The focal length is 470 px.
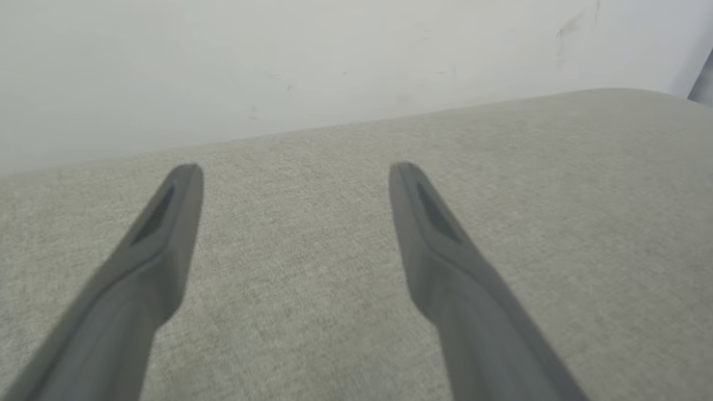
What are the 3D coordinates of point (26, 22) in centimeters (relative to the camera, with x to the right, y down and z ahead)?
(-24.7, -13.2, 31.8)

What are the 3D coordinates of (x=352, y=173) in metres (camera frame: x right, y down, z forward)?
(-0.003, -0.016, 0.273)

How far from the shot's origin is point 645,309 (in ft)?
0.685

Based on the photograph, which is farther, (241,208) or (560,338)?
(241,208)

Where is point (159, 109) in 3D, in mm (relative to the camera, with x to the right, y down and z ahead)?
(-180, -83, 414)

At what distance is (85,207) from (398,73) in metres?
0.402

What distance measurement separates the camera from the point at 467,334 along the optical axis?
74 mm

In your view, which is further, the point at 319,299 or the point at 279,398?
the point at 319,299

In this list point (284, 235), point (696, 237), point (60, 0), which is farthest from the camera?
point (60, 0)

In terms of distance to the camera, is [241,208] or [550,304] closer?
[550,304]

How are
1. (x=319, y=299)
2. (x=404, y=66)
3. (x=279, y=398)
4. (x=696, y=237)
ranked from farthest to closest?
1. (x=404, y=66)
2. (x=696, y=237)
3. (x=319, y=299)
4. (x=279, y=398)

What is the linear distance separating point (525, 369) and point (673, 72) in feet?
3.300

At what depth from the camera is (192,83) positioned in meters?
0.417

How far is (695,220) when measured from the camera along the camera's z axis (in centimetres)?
27.5

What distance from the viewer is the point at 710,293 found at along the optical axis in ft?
0.731

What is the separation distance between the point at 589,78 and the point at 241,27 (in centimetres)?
58.0

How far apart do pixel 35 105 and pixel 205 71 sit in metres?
0.144

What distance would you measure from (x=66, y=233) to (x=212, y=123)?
26.6 centimetres

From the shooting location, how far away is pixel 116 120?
0.396 metres

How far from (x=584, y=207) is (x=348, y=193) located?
0.422ft

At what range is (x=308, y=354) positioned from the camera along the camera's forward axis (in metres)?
0.165

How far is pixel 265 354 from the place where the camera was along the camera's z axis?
0.162 metres

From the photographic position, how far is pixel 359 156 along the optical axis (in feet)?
0.962
